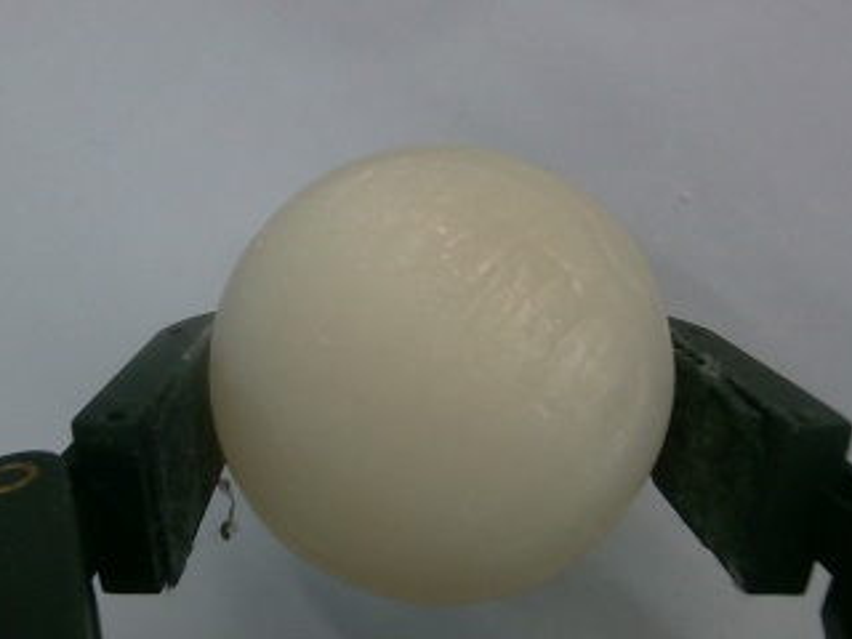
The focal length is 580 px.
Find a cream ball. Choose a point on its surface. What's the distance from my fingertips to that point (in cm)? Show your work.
Where the fingertips would meet: pixel (428, 352), depth ≈ 11.2 cm
Cream ball: pixel (443, 352), depth ≈ 7.0 cm
Ahead = object depth − fingertip depth = 7.0 − 11.2 = -4.2 cm
Right of the fingertips ≈ -0.1 cm
Down from the fingertips ≈ -0.2 cm
Straight-line distance = √(ahead² + right² + down²) = √((-4.2)² + (-0.1)² + (-0.2)²) = 4.2 cm
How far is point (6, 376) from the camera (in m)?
0.144
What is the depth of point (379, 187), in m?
0.076
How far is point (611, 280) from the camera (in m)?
0.074
